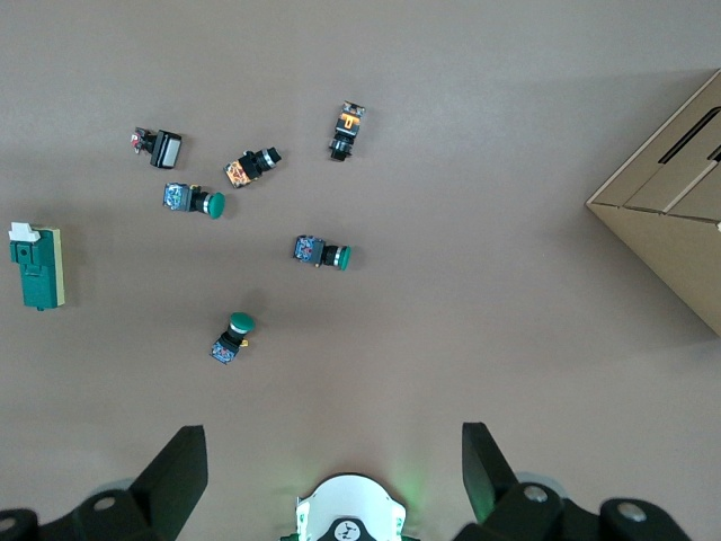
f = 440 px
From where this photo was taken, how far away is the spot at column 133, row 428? 74.2 centimeters
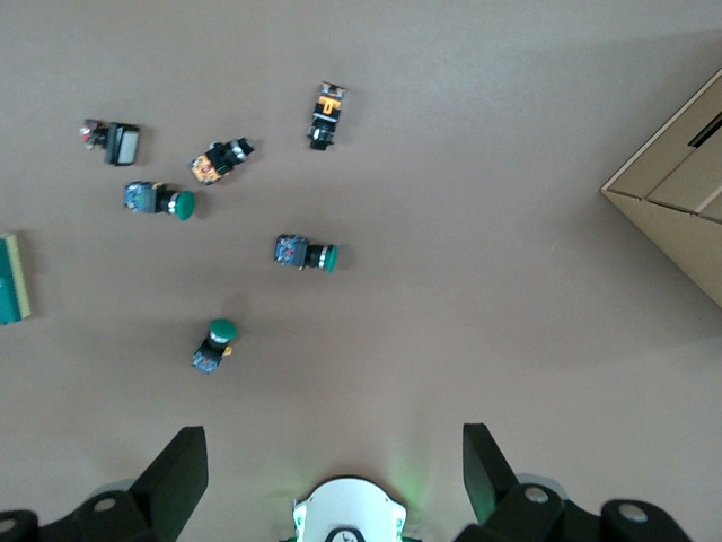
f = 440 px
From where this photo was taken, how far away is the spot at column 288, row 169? 56.0 centimeters
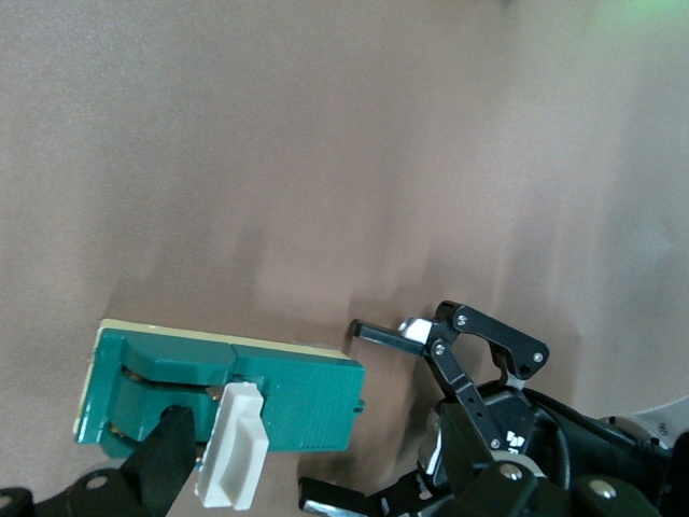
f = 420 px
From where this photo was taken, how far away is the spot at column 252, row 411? 15.5 centimeters
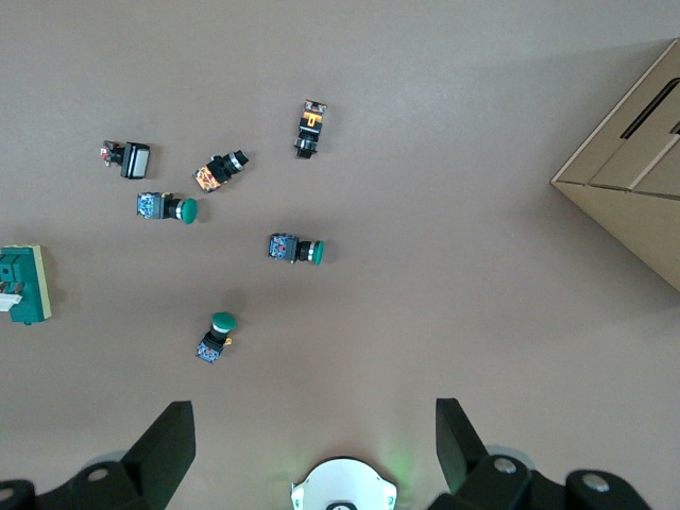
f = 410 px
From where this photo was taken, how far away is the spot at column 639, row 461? 72.3 centimeters
